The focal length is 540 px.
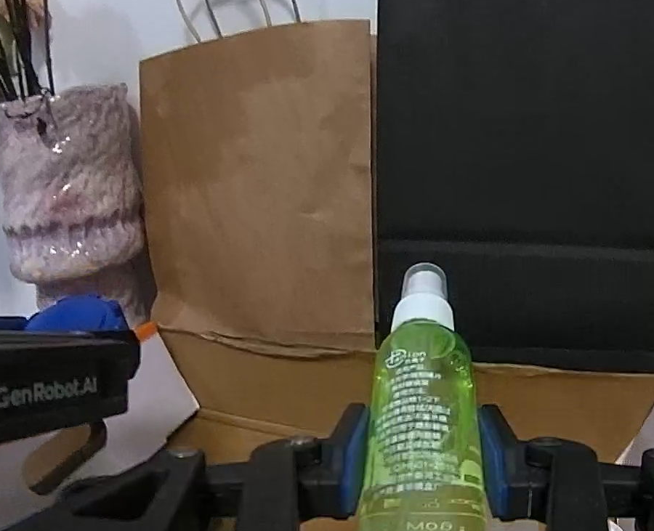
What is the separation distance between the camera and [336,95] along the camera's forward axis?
1.153 feet

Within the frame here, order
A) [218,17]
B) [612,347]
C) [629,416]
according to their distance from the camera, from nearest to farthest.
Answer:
[629,416]
[612,347]
[218,17]

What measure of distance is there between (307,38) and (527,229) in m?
0.196

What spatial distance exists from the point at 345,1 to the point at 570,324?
290mm

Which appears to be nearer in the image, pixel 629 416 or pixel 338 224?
pixel 629 416

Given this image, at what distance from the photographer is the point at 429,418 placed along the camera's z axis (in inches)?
4.78

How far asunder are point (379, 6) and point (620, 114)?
146 mm

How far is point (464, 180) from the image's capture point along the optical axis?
28.8 centimetres

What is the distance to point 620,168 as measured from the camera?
0.844ft

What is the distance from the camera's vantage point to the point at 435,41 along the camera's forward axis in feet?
0.900

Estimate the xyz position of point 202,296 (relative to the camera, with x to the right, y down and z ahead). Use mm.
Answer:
(-99, 23, 421)

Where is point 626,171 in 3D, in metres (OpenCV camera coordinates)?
(0.160, -0.053, 0.257)

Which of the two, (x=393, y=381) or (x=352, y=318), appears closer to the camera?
(x=393, y=381)

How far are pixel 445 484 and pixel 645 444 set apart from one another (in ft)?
0.633

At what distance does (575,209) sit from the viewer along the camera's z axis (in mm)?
272

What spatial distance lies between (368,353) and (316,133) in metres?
0.152

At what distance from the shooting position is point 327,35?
1.132ft

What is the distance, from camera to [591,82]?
25.1cm

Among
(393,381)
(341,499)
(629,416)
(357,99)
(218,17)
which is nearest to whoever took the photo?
(341,499)

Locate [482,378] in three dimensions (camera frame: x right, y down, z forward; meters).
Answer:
(0.082, 0.060, 0.275)

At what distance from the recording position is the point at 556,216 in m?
0.277

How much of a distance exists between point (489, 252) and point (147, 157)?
291 millimetres

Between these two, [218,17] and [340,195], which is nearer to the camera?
[340,195]
